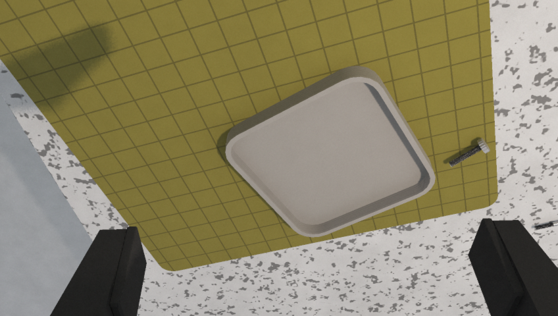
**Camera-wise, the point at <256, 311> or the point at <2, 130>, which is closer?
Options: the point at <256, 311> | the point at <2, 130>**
the point at <256, 311>

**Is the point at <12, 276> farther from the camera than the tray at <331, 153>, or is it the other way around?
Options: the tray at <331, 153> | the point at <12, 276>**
the point at <12, 276>

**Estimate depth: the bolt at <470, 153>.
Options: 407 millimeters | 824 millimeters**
407 millimeters

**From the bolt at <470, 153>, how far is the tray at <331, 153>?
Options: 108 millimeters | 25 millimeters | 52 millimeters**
108 millimeters

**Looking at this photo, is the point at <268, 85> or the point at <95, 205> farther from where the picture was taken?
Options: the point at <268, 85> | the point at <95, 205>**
the point at <95, 205>

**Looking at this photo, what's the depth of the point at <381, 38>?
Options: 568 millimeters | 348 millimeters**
348 millimeters

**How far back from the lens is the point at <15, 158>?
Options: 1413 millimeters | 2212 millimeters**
1413 millimeters

